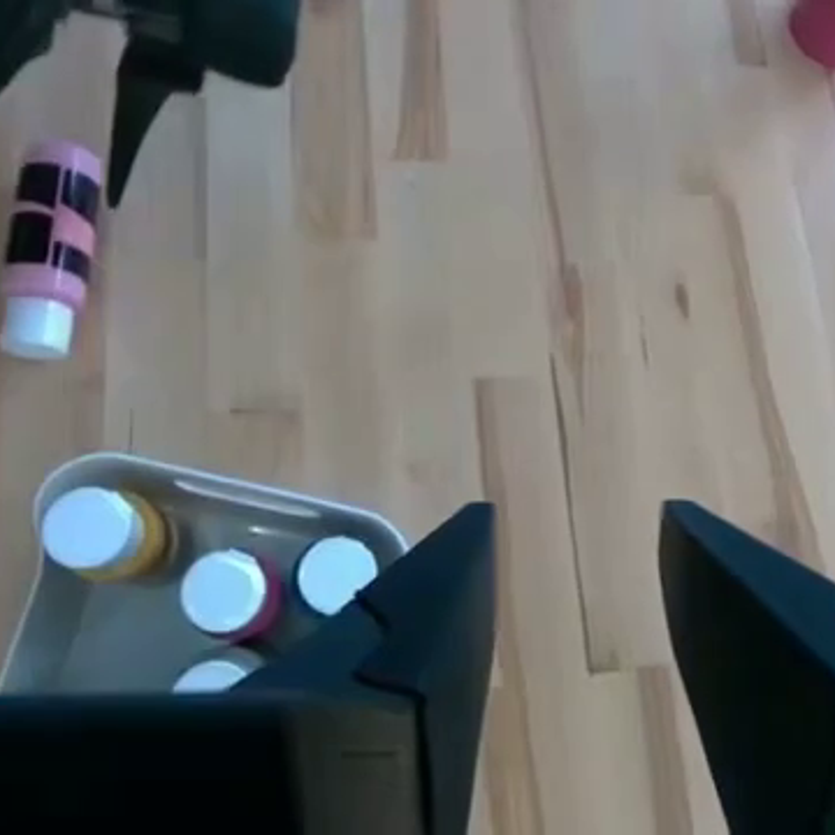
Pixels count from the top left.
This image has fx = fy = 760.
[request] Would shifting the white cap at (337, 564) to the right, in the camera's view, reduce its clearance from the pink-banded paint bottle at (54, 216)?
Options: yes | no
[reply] no
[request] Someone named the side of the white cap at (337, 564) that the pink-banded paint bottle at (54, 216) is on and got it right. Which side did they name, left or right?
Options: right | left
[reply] left
